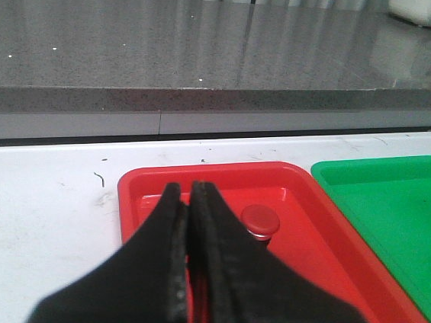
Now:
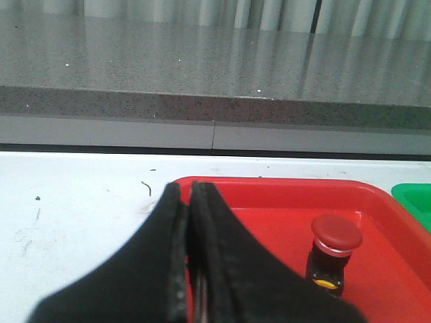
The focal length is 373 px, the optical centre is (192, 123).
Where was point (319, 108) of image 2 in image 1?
[253, 95]
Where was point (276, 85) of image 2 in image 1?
[216, 72]
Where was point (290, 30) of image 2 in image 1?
[231, 1]
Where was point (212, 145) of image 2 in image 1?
[158, 131]
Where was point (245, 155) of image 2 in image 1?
[189, 138]
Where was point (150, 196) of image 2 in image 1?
[103, 186]
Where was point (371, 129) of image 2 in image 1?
[298, 111]
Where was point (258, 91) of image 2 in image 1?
[200, 80]
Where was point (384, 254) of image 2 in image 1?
[302, 225]
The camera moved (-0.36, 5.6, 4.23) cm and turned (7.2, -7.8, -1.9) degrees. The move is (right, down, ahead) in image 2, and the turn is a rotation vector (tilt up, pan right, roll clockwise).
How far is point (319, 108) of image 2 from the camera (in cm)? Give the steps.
Same point in image 1: (253, 95)
Lens distortion: small
With the camera's turn undone = (253, 95) rotated by (-7.2, 7.8, 1.9) degrees = (307, 145)
Parallax in y = 145 − 108 = 37 px
Pixels from centre = 145 − 123 = 22 px
Depth = (focal length × move down − pixels from centre × move ahead) / parallax = (373 × 5.6 − 22 × 4.23) / 37 = (2088.8 − 93.06) / 37 = 1995.74 / 37 = 53.9 cm
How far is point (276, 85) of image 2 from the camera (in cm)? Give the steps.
Same point in image 1: (216, 72)
Lens distortion: small
With the camera's turn undone = (216, 72) rotated by (-7.2, 7.8, 1.9) degrees = (268, 120)
Parallax in y = 120 − 85 = 35 px
Pixels from centre = 120 − 123 = -3 px
Depth = (focal length × move down − pixels from centre × move ahead) / parallax = (373 × 5.6 − (-3) × 4.23) / 35 = (2088.8 − (-12.69)) / 35 = 2101.49 / 35 = 60.0 cm
